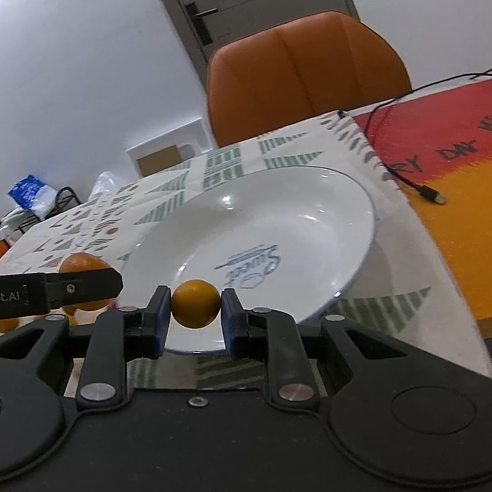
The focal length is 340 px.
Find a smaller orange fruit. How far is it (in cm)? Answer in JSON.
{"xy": [195, 304], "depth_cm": 12.7}
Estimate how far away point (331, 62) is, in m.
0.69
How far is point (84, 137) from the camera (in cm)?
185.0
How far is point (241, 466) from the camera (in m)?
0.04
